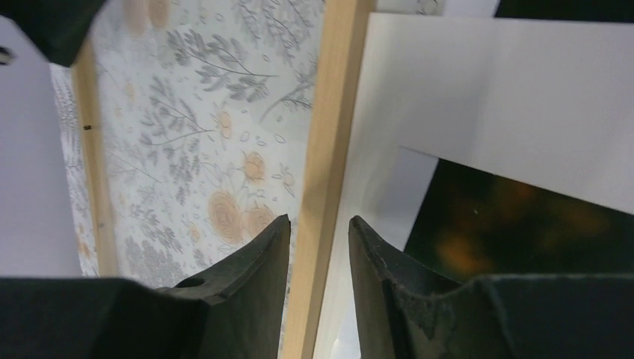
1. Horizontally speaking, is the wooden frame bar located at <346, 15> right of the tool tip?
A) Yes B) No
A)
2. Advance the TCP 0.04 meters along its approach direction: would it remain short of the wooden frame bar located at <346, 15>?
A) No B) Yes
B)
